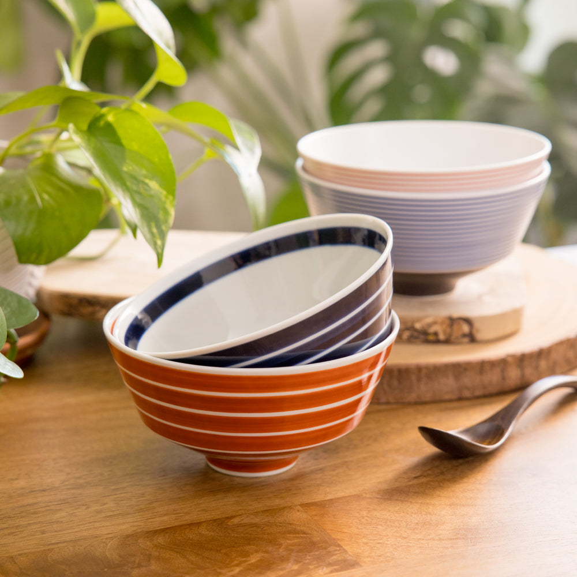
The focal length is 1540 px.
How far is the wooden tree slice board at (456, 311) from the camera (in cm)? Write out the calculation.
Edges: (398, 334), (525, 290)
Actual span ≈ 6.5 cm
Span in pixels = √((525 − 398)² + (334 − 290)²) = 134 px
Distance = focal length × actual span / span in pixels = 1540 × 6.5 / 134 = 74.7 cm
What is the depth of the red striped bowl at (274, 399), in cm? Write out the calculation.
Edges: (102, 327), (393, 346)
Actual span ≈ 11.4 cm
Span in pixels = √((393 − 102)² + (346 − 327)²) = 292 px
Distance = focal length × actual span / span in pixels = 1540 × 11.4 / 292 = 60.1 cm
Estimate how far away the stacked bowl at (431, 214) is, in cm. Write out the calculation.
Edges: (295, 169), (550, 169)
Actual span ≈ 12.0 cm
Span in pixels = 550 − 295 = 255 px
Distance = focal length × actual span / span in pixels = 1540 × 12.0 / 255 = 72.5 cm
